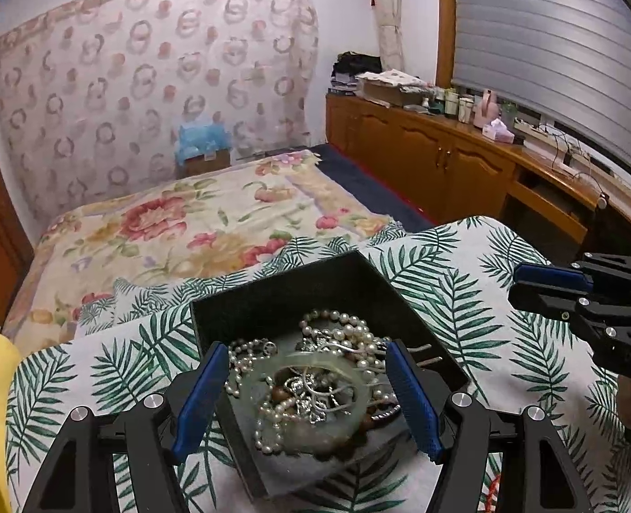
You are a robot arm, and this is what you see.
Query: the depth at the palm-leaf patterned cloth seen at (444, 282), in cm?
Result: About 26.2 cm
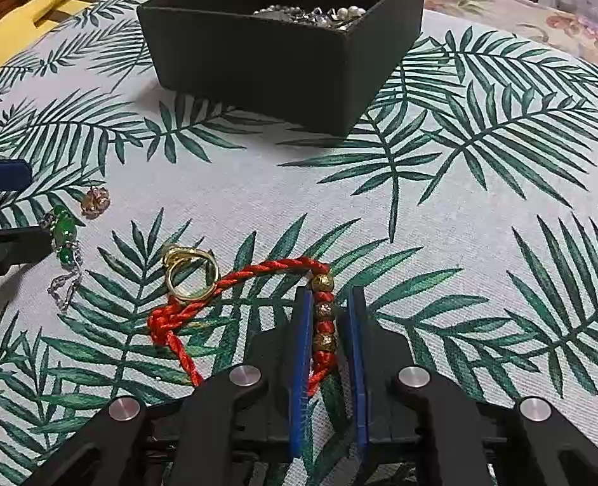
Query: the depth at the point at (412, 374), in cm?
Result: About 7.9 cm
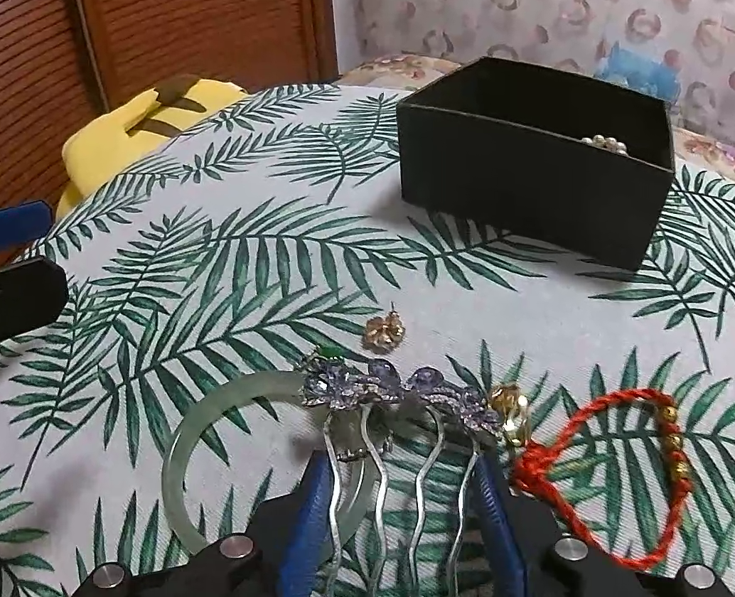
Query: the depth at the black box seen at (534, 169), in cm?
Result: About 17.6 cm
